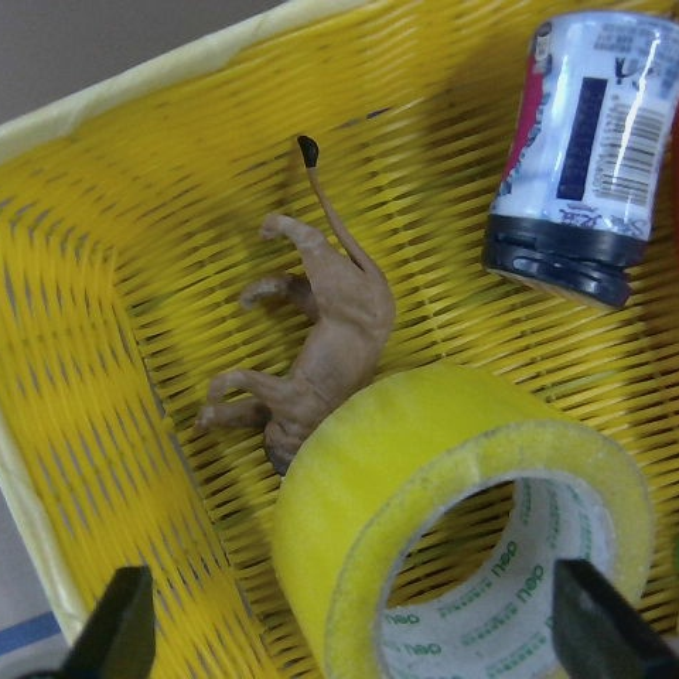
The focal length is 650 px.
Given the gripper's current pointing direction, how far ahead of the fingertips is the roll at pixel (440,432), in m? Approx. 0.019 meters
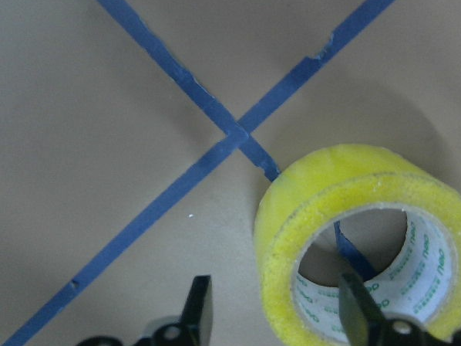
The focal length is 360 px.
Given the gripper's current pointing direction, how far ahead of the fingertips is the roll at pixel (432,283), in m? Approx. 0.029 meters
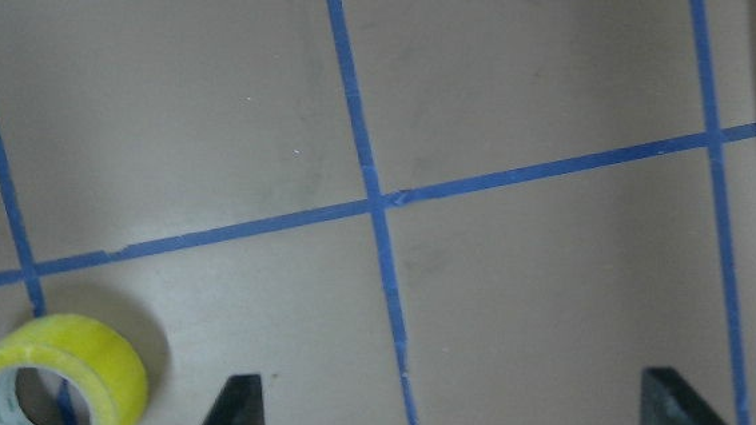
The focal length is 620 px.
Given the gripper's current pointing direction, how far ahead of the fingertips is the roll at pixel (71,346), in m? Approx. 0.232 meters
